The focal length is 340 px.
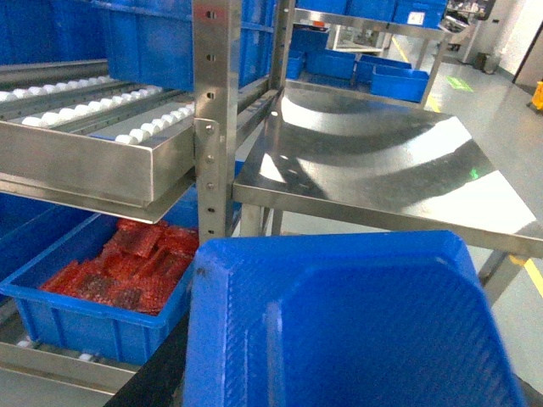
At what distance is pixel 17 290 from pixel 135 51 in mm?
588

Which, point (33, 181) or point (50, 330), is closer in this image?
point (33, 181)

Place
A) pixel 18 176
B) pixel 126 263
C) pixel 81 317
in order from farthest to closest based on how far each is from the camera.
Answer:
pixel 126 263 → pixel 81 317 → pixel 18 176

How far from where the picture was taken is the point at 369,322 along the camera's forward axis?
2.70 inches

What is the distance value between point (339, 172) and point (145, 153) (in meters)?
0.398

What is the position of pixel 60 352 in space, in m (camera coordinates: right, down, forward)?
(-0.485, 0.314, 0.760)

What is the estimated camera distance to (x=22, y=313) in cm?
71.0

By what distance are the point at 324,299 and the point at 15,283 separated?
85.3cm

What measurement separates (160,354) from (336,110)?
980 mm

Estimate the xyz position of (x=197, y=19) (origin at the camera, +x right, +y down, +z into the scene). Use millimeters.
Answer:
(-100, -237, 418)

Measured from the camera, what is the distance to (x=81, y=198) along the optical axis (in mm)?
441

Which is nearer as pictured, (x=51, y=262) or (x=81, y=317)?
(x=81, y=317)

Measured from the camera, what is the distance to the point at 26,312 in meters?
0.711

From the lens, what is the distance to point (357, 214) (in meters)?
0.592

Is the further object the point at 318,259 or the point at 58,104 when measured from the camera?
the point at 58,104

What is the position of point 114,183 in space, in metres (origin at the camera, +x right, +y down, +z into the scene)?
(-0.197, -0.034, 0.411)

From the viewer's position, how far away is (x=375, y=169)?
2.325 ft

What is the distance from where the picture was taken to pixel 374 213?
58.5cm

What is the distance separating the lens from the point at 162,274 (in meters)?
0.918

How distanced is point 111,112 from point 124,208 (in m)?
0.313

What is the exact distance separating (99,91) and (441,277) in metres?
0.948

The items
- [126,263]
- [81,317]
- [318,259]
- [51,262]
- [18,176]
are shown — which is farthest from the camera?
[126,263]

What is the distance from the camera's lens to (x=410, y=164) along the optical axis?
743 millimetres
